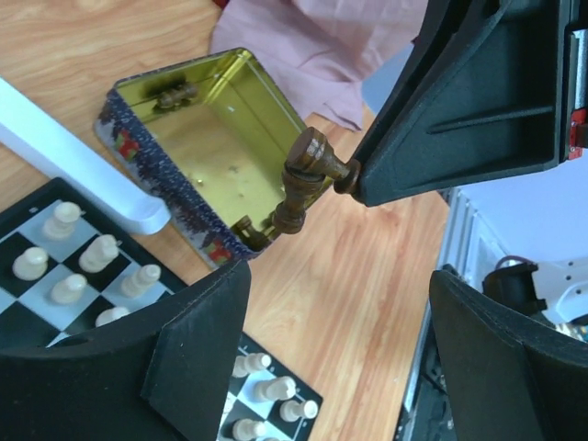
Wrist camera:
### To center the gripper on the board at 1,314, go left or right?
left

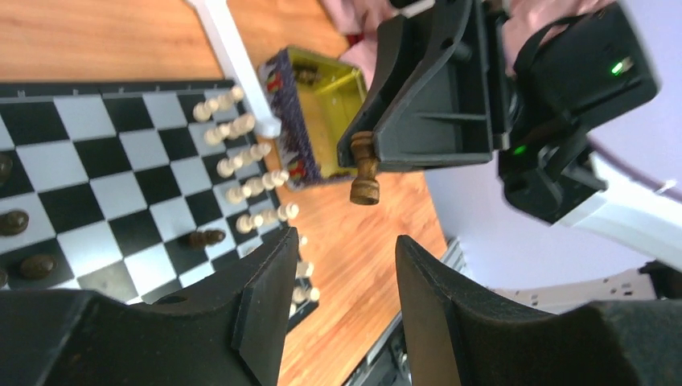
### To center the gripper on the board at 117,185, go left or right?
left

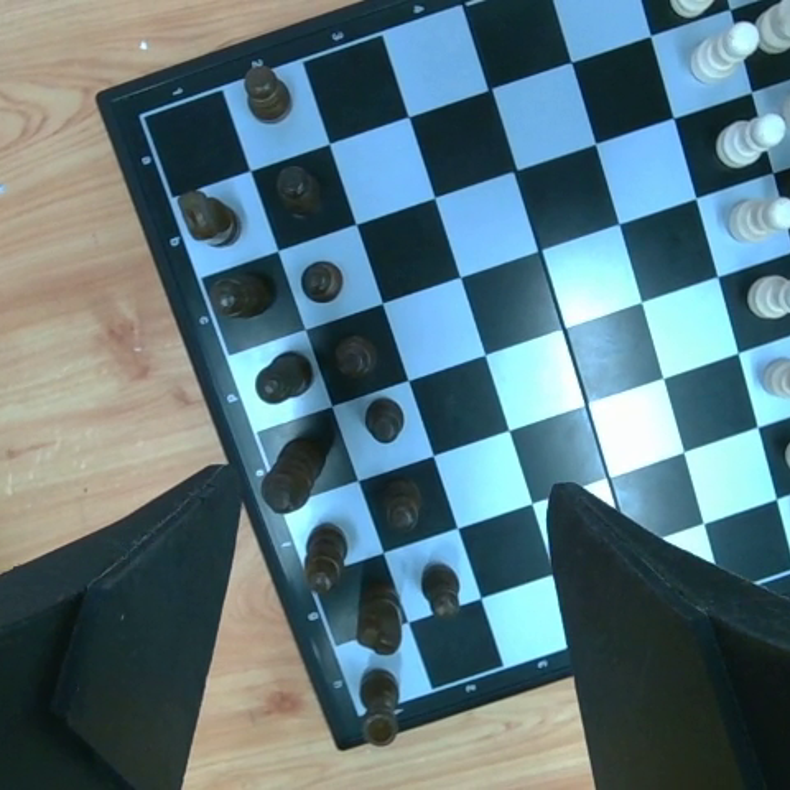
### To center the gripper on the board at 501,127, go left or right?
right

